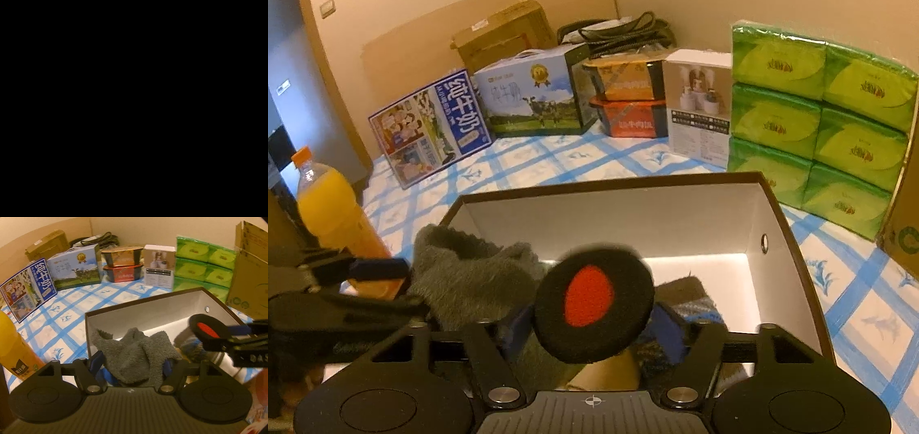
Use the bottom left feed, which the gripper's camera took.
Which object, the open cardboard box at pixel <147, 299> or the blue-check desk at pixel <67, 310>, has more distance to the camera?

the blue-check desk

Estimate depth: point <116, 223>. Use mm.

approximately 1038 mm

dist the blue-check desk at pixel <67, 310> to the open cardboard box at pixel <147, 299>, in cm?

approximately 35.4 cm

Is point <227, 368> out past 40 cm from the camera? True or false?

false

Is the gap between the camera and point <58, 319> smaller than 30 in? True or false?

true

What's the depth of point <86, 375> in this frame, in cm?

approximately 7.4 cm

